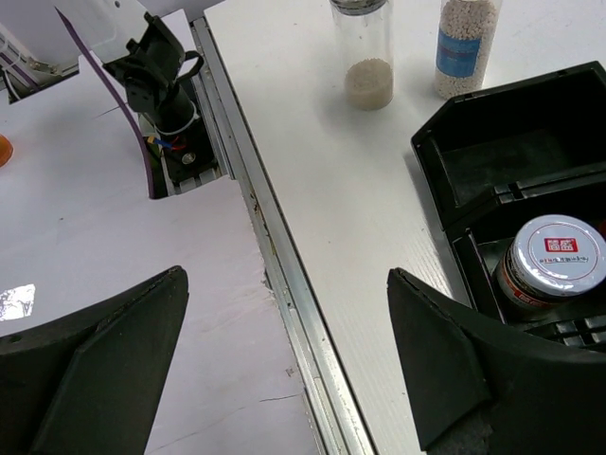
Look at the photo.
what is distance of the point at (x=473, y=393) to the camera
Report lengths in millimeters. The camera is 75 millimeters from the point at (x=473, y=393).
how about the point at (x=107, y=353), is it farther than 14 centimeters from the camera nope
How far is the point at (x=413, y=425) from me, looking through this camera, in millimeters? Roughly 323 millimeters from the viewpoint.
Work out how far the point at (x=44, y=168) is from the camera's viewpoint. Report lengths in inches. Looks like 23.3 inches.
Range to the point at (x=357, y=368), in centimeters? Roughly 35.4 centimeters from the viewpoint.
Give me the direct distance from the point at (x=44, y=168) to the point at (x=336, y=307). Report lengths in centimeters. approx 53.0 centimeters
